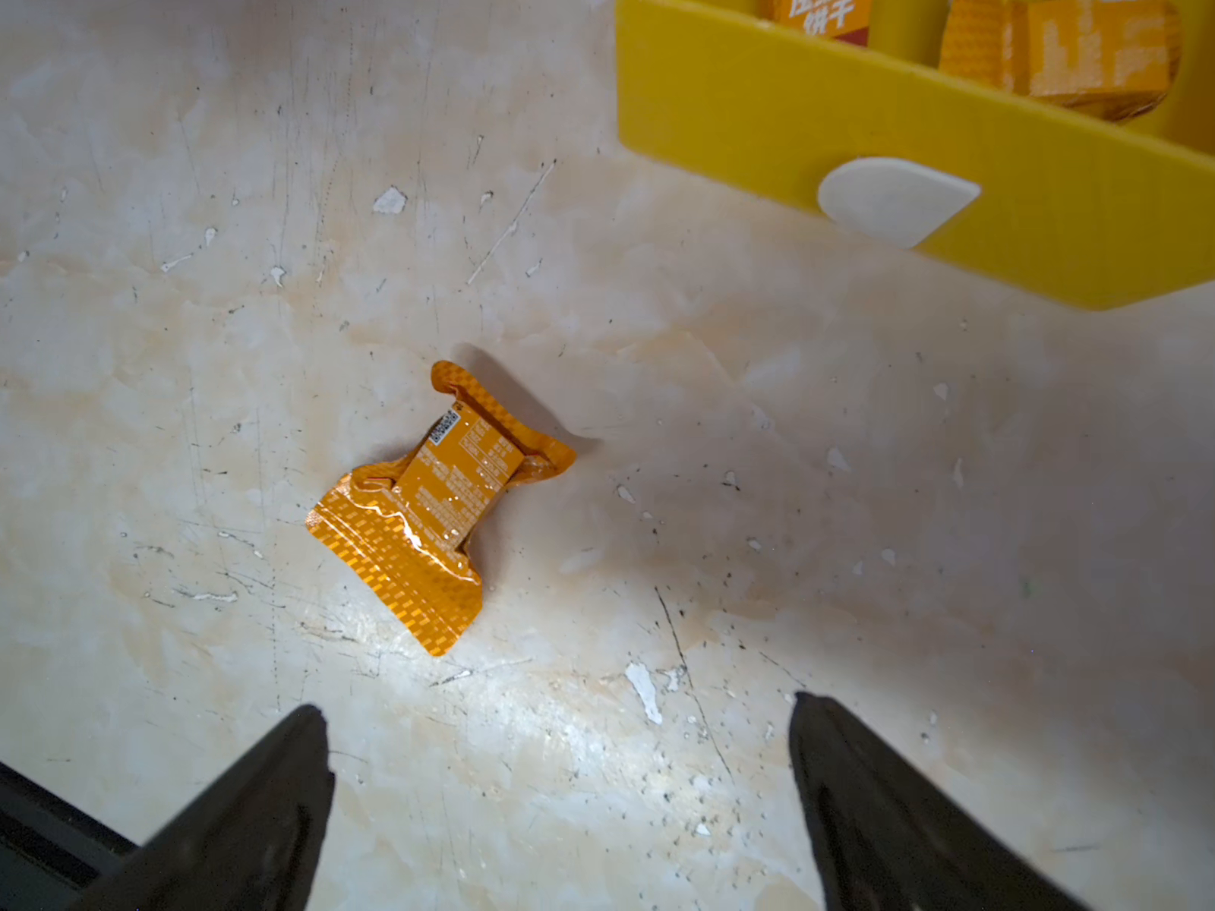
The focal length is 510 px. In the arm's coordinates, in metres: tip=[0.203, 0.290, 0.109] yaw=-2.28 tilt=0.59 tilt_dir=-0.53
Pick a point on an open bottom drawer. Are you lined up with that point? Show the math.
Open bottom drawer: pixel (1034, 237)
Going straight down, the gripper lands at: (597, 616)
Offset right in the picture ≈ 0.139 m
Offset up in the picture ≈ 0.117 m
Picture right, in the arm's axes = (cos(yaw), sin(yaw)) = (cos(-2.28), sin(-2.28)) = (-0.651, -0.759)
Picture up, in the arm's axes = (-sin(yaw), cos(yaw)) = (0.759, -0.651)
Move = offset right × picture right + offset up × picture up = 0.139 × (-0.651, -0.759) + 0.117 × (0.759, -0.651) = (-0.002, -0.182) m
Target = tip + move = (0.203, 0.290) + (-0.002, -0.182) = (0.201, 0.108) m
Length of the move = √((-0.002)² + (-0.182)²) = 0.182 m
Lined up (within 0.02 m)? 0.182 ≥ 0.02, so no
